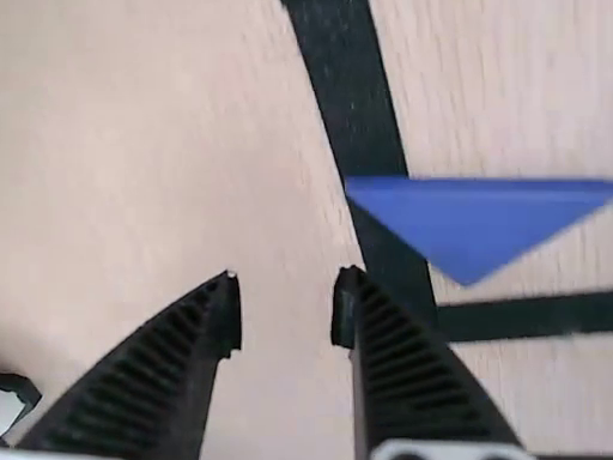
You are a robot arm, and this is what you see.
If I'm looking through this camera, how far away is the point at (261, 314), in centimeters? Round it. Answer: 19 centimeters
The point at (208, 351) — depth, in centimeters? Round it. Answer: 11 centimeters
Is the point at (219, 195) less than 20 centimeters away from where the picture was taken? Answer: yep
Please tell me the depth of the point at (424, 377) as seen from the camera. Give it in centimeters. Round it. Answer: 10 centimeters
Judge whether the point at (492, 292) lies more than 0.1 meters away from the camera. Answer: yep
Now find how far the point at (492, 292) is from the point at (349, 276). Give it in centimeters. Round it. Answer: 6 centimeters
